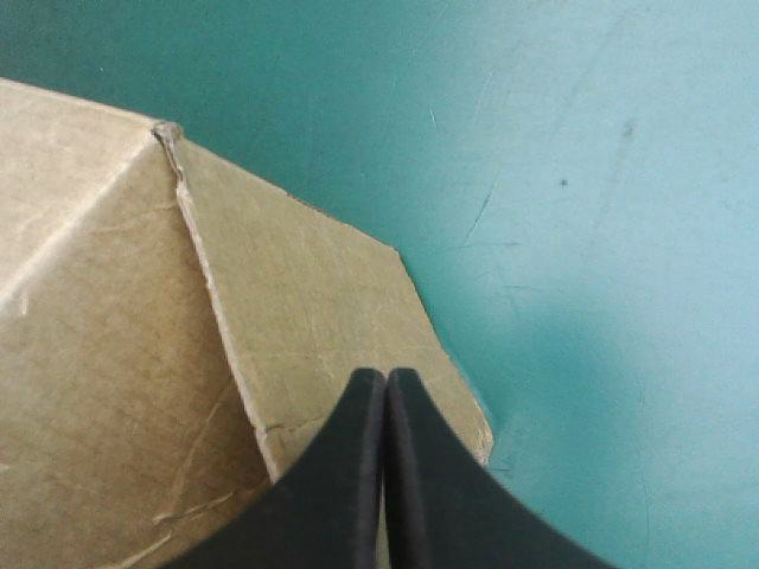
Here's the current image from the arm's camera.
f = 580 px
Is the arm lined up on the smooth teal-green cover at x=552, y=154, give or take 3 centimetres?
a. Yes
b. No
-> b
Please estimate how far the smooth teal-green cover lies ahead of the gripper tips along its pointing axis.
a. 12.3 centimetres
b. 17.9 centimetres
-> b
